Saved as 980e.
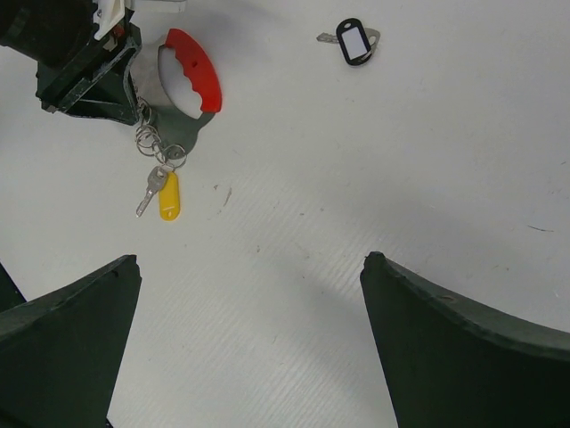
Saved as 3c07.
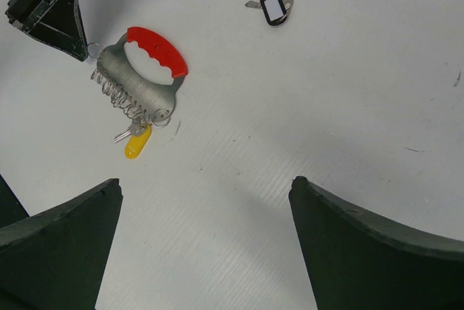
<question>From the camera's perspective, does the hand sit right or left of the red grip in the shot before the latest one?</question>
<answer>Right.</answer>
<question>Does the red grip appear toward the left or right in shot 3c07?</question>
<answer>Left.</answer>
